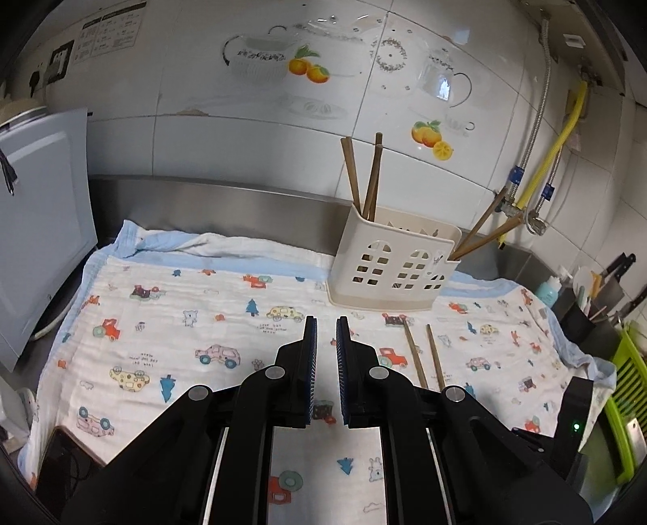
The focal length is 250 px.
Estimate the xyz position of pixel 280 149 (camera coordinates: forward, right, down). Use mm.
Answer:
(362, -73, -178)

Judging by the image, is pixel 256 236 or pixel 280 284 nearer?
pixel 280 284

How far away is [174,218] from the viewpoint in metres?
0.365

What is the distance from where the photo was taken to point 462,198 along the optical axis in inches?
18.24

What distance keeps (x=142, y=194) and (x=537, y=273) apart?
0.972 m

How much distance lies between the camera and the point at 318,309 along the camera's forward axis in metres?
0.350

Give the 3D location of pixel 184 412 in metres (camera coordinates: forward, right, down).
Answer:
(0.056, -0.043, 0.046)

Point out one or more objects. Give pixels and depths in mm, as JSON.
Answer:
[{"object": "glossy wall tiles", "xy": [259, 133], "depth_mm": 342}]

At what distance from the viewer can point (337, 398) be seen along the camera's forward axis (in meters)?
0.241

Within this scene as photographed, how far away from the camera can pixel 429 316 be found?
398mm

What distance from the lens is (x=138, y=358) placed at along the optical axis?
201mm

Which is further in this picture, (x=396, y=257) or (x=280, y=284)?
(x=280, y=284)

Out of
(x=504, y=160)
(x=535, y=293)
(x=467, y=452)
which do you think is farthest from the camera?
(x=535, y=293)

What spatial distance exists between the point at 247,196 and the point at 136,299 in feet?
0.754

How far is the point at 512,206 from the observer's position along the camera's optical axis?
42.9cm

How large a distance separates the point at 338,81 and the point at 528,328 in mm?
640

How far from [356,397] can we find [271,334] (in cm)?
23.7

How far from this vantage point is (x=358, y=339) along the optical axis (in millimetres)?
322
